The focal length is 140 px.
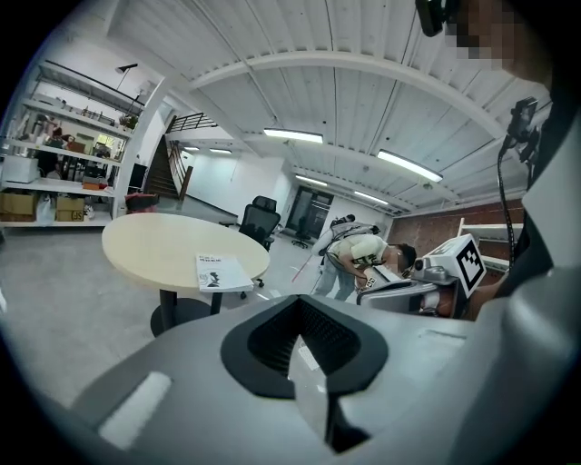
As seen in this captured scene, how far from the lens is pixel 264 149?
416.3 centimetres

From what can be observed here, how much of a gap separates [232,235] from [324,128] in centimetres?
264.1

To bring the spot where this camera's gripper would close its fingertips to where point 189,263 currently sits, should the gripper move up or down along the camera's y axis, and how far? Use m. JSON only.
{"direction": "down", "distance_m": 0.076}

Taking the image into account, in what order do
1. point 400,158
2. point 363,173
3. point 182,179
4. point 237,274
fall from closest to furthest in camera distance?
point 237,274, point 400,158, point 363,173, point 182,179

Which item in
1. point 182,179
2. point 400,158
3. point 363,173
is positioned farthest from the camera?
point 182,179

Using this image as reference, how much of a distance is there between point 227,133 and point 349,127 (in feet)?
12.080

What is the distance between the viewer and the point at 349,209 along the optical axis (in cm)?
478.7

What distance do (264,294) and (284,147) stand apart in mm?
3802

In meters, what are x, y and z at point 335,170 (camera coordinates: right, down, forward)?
(1.349, -1.939, 4.096)

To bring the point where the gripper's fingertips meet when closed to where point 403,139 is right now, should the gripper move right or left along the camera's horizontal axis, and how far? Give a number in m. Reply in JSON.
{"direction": "right", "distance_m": 1.822}

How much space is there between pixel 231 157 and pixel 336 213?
4619 millimetres

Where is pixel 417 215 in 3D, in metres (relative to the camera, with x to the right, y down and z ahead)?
(4.181, -0.505, 3.701)

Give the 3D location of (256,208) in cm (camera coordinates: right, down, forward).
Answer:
(-50.5, -30.5, 183.2)

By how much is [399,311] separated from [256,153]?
16.925 ft

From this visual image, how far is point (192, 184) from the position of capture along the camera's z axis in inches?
205.46

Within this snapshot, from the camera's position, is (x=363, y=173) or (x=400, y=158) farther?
(x=363, y=173)

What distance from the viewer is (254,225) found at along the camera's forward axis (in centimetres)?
181.2

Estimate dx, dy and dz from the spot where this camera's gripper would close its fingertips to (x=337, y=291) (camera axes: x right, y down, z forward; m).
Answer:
(0.831, 1.105, 2.324)

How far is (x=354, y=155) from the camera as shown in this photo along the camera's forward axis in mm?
2703

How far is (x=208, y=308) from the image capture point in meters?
1.053

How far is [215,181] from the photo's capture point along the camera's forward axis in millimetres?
4962

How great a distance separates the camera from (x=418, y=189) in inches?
112.97

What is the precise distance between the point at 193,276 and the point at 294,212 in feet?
15.679

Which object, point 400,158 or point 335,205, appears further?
point 335,205

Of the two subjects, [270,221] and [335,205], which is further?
[335,205]

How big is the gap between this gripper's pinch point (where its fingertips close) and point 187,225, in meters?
1.062

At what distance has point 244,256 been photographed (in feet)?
2.423
